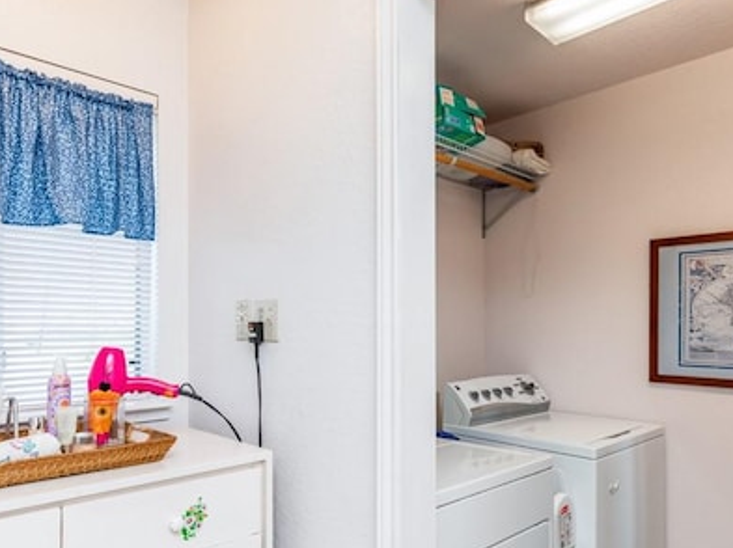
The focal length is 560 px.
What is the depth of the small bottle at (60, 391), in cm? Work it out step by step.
Opposite edges: (62, 358), (55, 434)
Real size ≈ 18.9 cm
Apparent size = √((62 − 55)² + (434 − 358)²) = 76 px
Distance from the camera = focal length × real size ÷ apparent size = 560 × 18.9 ÷ 76 = 139.3 cm
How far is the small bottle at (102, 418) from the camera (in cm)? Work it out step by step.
Opposite edges: (105, 382), (101, 446)
Real size ≈ 16.3 cm
Apparent size = √((105 − 101)² + (446 − 382)²) = 64 px
Distance from the camera = focal length × real size ÷ apparent size = 560 × 16.3 ÷ 64 = 142.6 cm
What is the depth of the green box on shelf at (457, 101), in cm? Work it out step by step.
Opposite edges: (436, 95), (485, 113)
Real size ≈ 20.1 cm
Apparent size = √((485 − 436)² + (113 − 95)²) = 52 px
Distance from the camera = focal length × real size ÷ apparent size = 560 × 20.1 ÷ 52 = 216.5 cm
